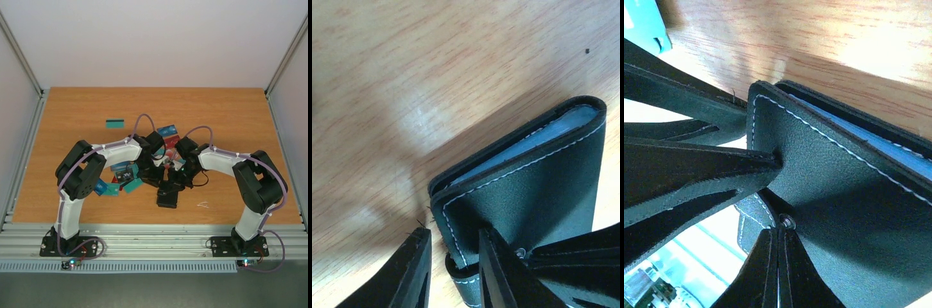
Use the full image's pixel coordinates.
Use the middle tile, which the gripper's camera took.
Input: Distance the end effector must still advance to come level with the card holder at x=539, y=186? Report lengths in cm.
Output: 0.5 centimeters
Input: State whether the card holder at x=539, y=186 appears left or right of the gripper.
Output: Right
